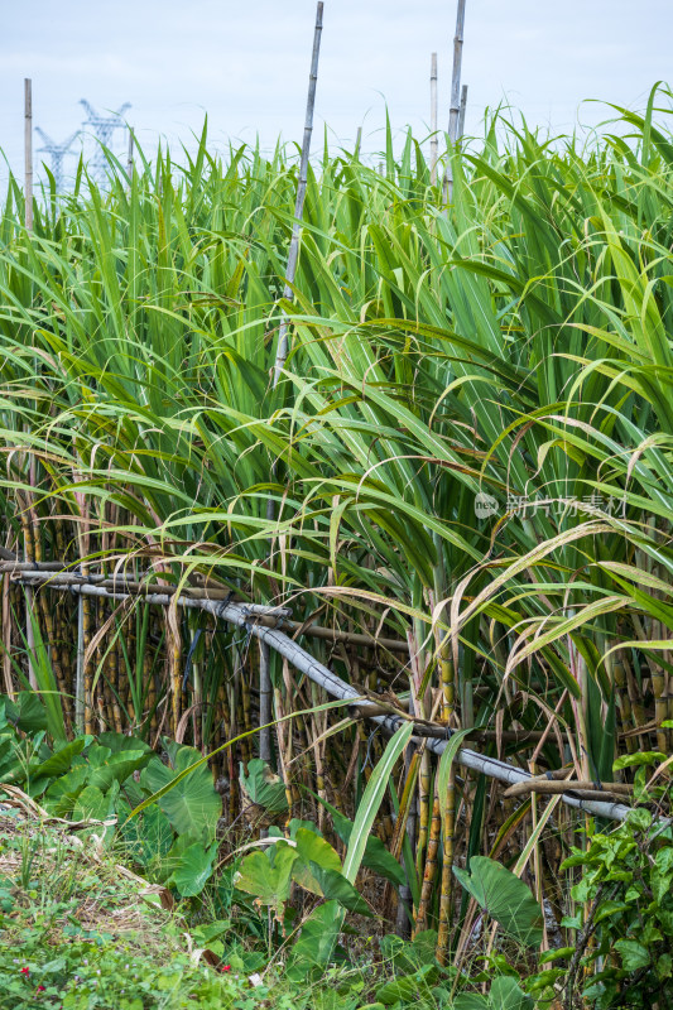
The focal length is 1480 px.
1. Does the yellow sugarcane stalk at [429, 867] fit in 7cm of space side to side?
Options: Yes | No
Yes
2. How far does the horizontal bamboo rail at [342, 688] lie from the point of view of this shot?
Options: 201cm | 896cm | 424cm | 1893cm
424cm
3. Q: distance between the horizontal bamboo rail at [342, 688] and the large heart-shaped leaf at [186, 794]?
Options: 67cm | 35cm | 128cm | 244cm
67cm
